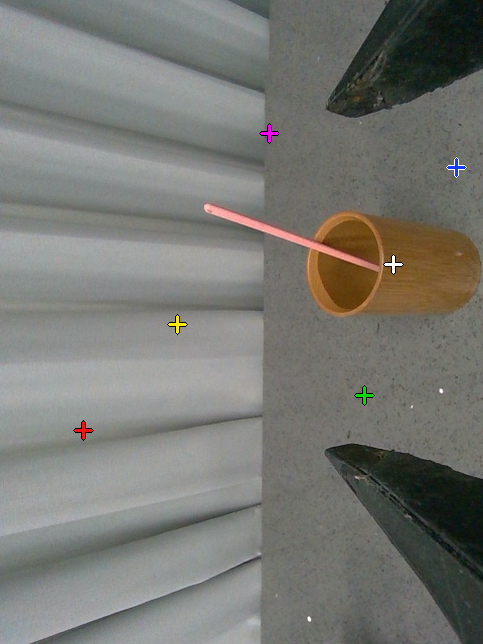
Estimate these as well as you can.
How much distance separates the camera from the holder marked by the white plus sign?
around 0.282 m
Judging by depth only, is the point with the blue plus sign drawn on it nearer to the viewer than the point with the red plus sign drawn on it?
yes
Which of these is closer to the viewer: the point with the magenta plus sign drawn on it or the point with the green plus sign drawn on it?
the point with the green plus sign drawn on it
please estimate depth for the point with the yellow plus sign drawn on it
around 0.573 m
